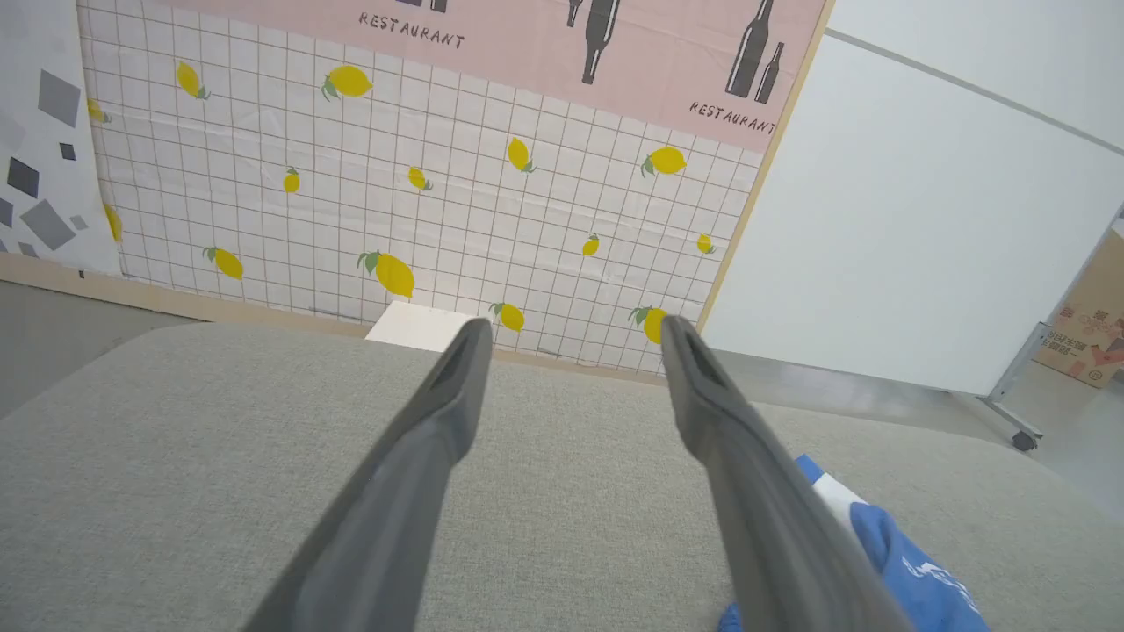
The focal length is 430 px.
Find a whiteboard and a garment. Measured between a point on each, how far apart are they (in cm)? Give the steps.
Whiteboard: at (938, 207), depth ≈ 104.6 cm
Garment: at (934, 599), depth ≈ 22.2 cm
Difference across the image ≈ 84.8 cm
Depth difference = 104.6 - 22.2 = 82.4 cm
Straight-line distance = √(difference across the image² + depth difference²) = √(84.8² + 82.4²) = 118.2 cm
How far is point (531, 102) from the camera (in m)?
0.765
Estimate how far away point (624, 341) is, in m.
0.985
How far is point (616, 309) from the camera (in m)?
0.949
